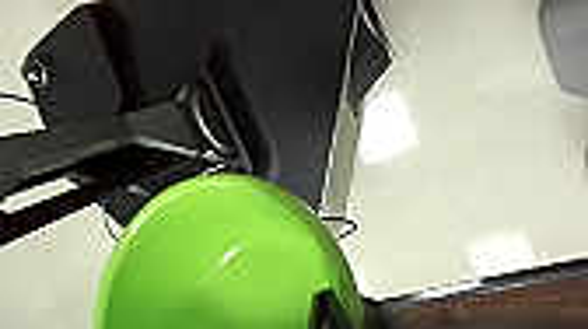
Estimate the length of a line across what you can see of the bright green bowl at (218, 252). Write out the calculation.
Physical size ≈ 12.3 cm
Endpoints: (113, 252), (341, 252)
Apparent size = 341 − 113 = 228 px
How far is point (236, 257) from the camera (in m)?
0.20
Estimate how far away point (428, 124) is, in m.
0.71
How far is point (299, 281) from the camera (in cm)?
18.8
